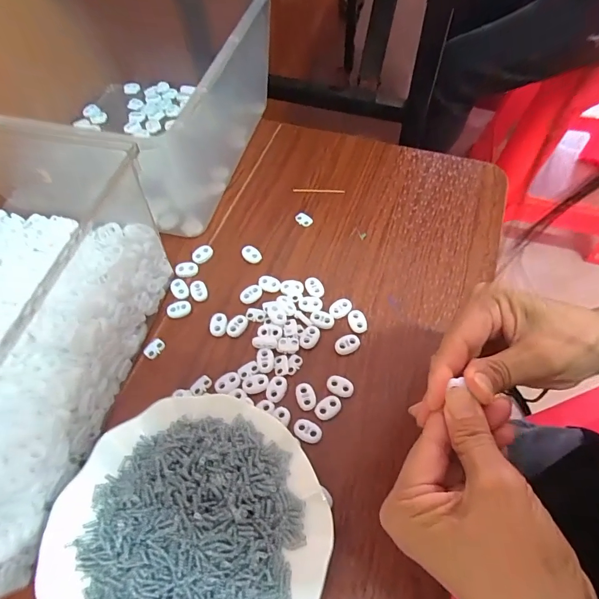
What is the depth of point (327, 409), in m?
0.31
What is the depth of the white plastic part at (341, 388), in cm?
32.5
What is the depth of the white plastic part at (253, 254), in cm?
39.9
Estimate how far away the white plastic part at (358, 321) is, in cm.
35.4
